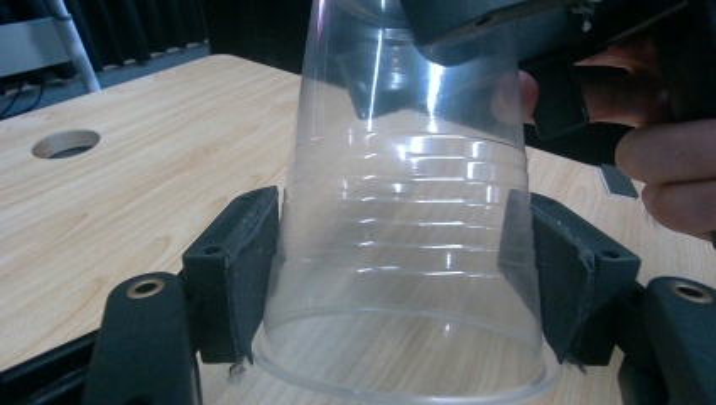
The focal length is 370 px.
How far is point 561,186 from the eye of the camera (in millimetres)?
308

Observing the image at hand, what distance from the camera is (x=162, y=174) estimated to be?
288mm

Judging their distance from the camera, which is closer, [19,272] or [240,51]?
[19,272]

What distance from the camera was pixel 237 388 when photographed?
16.7 cm

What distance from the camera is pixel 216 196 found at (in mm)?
271

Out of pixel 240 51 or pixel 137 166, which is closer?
pixel 137 166

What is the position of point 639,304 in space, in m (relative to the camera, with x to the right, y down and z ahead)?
(0.054, 0.020, 0.070)

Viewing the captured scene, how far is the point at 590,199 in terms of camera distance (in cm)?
29.4

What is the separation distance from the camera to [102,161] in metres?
0.299

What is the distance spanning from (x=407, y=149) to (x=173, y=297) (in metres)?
0.056

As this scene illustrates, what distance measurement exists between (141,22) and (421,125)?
230.5cm

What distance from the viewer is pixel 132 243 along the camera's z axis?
0.757 feet

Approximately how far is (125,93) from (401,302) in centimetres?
43.5

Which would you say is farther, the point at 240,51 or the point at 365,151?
the point at 240,51

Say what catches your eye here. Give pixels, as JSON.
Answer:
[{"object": "clear plastic cup", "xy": [406, 253]}]

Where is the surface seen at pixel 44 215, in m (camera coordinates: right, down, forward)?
(-0.212, 0.009, 0.246)

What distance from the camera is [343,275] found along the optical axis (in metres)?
0.079

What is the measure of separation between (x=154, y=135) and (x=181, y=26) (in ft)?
6.910
